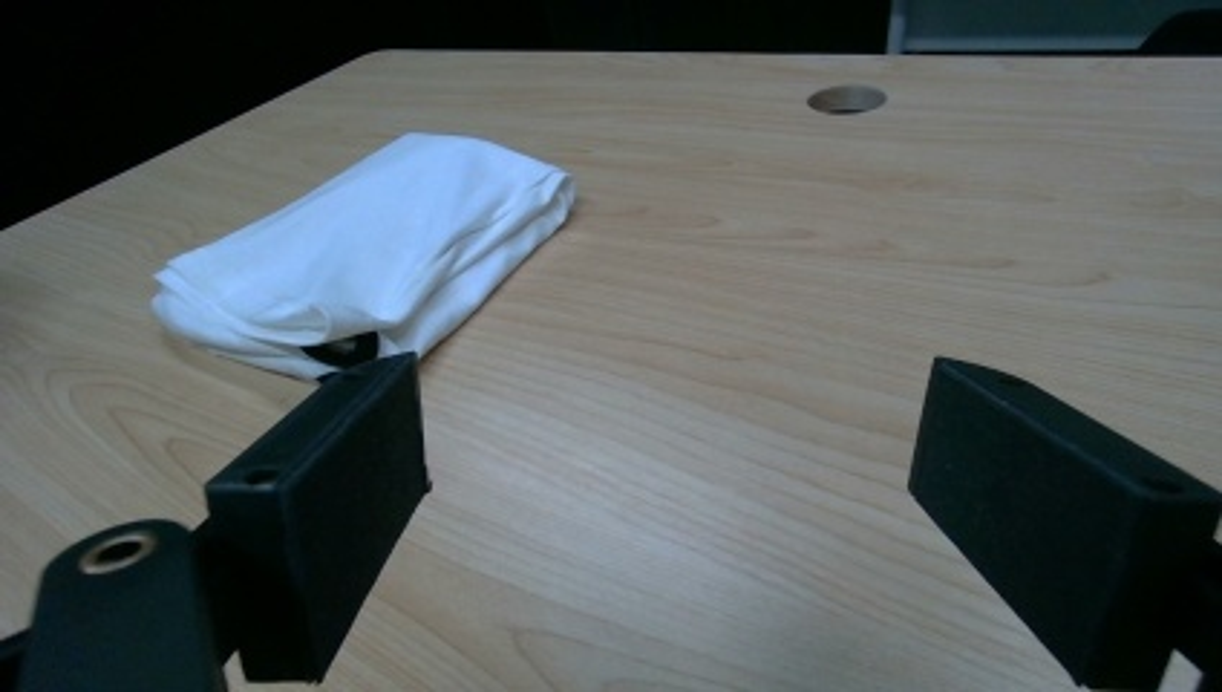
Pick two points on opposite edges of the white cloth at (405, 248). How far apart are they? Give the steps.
Real span ≈ 19.1 cm
Opposite edges: (218, 350), (558, 167)
Span in pixels = √((558 − 218)² + (350 − 167)²) = 386 px
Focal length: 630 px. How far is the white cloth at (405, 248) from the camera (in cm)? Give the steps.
Distance from the camera = focal length × real span ÷ span in pixels = 630 × 19.1 ÷ 386 = 31.2 cm
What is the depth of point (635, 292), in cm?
29.1
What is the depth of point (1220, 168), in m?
0.290
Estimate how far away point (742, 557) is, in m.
0.185
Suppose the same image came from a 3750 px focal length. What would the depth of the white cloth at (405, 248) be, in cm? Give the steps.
Distance from the camera = focal length × real span ÷ span in pixels = 3750 × 19.1 ÷ 386 = 185.6 cm
